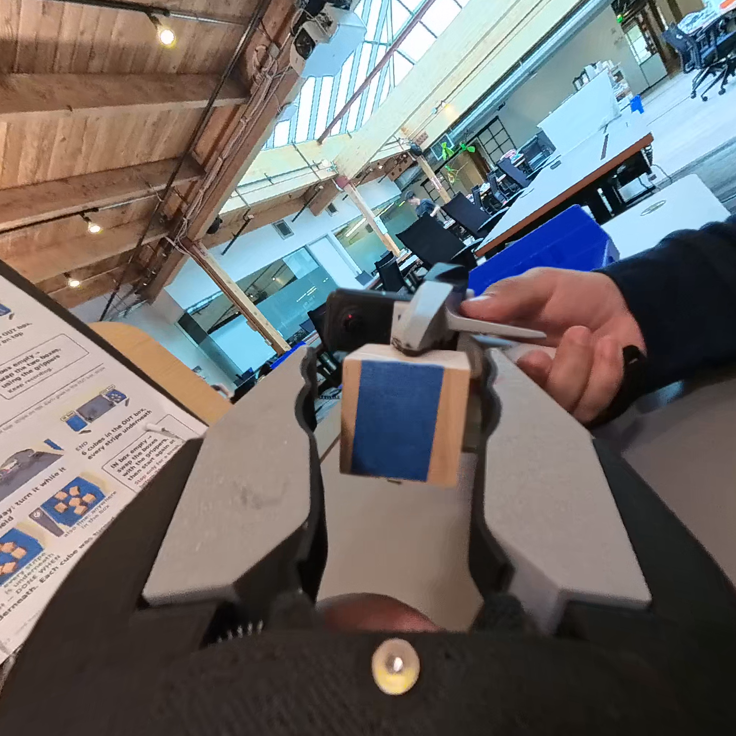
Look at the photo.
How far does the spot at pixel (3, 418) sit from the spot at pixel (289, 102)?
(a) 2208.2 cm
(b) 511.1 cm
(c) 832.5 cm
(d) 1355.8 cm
(b)
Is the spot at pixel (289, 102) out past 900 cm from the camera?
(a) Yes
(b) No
(b)
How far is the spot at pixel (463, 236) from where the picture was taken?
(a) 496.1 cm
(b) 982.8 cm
(a)
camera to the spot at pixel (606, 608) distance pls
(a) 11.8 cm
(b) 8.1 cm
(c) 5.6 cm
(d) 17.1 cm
(c)
